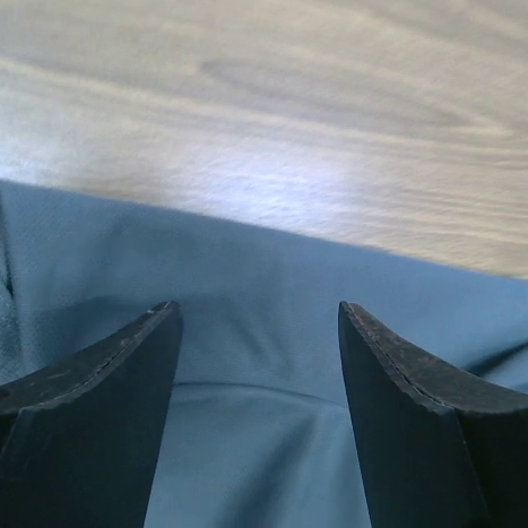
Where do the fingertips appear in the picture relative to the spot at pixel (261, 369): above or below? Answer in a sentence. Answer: In the picture, the fingertips are above the spot at pixel (261, 369).
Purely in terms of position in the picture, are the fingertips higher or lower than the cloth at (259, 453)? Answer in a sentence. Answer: In the picture, the fingertips appear higher than the cloth at (259, 453).
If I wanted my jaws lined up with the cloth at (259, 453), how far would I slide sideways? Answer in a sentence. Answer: The horizontal offset in the image from the tool tip to the cloth is 0.2 centimetres left.
